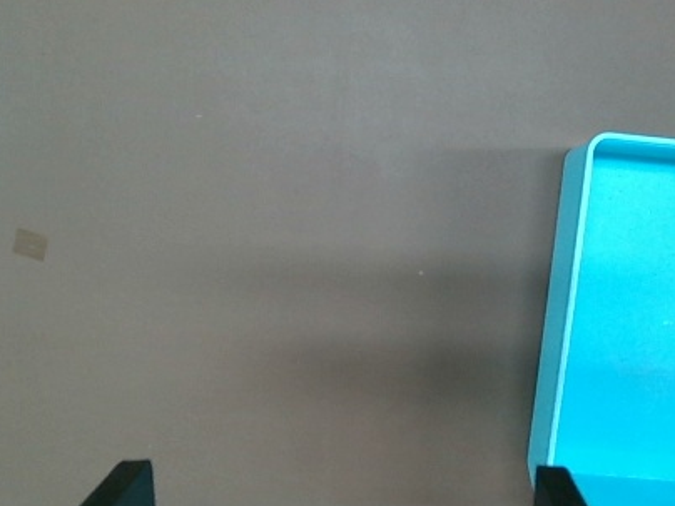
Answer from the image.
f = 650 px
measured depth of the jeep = no jeep visible
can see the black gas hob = NO
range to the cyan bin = 482 mm
